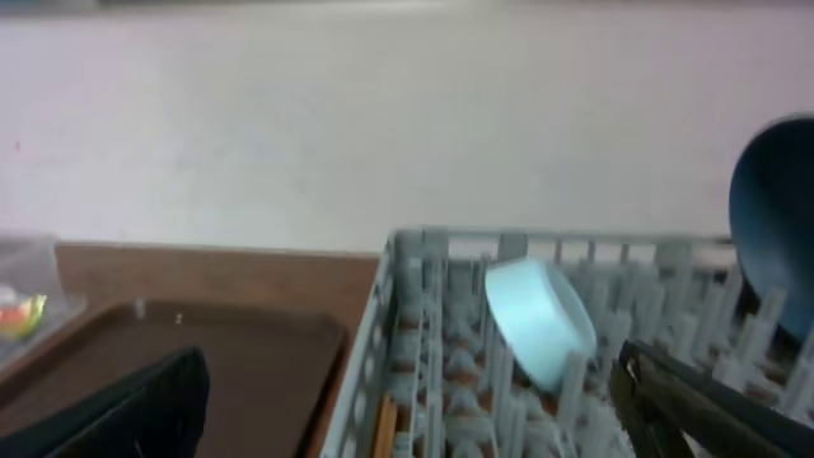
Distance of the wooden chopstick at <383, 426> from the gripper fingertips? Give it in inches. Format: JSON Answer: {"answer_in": 10.4}
